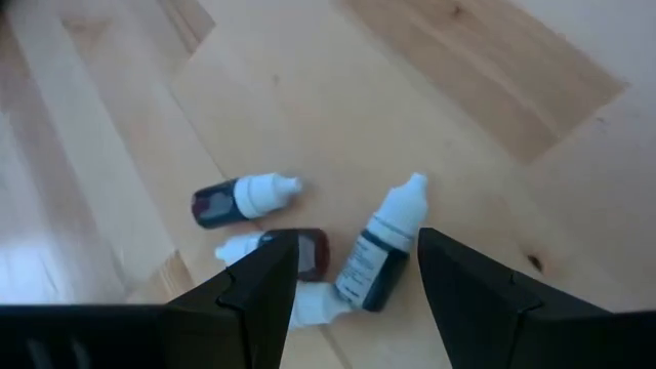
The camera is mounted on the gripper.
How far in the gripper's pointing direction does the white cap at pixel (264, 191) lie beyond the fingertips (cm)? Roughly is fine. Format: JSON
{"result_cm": 3}
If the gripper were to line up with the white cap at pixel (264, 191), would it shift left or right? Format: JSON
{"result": "left"}
